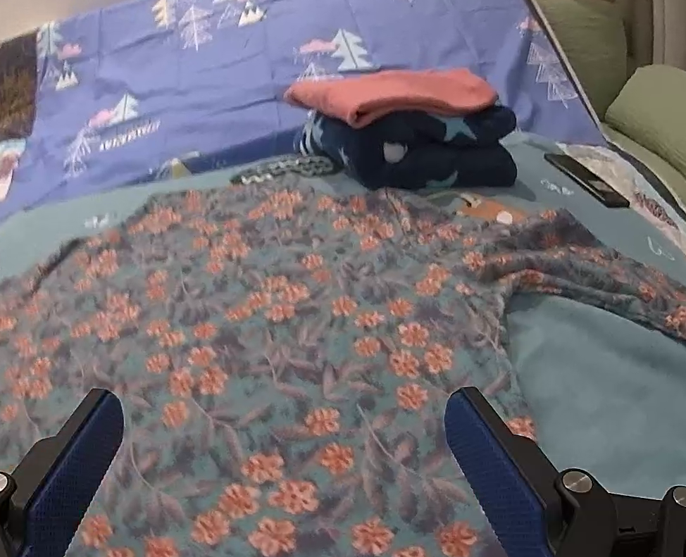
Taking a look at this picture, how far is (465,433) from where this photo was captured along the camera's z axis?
0.105 meters

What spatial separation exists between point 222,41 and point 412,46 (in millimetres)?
501

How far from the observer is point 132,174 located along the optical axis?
0.768 meters

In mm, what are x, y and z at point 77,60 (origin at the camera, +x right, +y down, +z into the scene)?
(-798, -683, 1030)

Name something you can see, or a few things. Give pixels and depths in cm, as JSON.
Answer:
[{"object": "dark remote", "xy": [589, 181], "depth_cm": 58.4}]

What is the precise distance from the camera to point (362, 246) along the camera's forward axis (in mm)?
375

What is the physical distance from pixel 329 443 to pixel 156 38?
125.1cm

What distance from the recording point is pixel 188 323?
0.308 m

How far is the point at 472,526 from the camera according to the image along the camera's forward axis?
6.80 inches

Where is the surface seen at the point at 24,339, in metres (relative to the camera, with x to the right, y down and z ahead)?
(-0.276, 0.055, 0.303)

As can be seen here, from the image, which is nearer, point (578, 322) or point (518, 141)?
point (578, 322)

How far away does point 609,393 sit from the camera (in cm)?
22.9

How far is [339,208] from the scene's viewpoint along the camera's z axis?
0.430 metres

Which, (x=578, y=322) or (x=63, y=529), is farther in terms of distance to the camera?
(x=578, y=322)

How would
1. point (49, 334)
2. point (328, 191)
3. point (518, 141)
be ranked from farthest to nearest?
point (518, 141) → point (328, 191) → point (49, 334)

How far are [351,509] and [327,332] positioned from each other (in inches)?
4.98

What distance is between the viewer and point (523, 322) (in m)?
0.278

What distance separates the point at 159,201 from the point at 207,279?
0.639ft
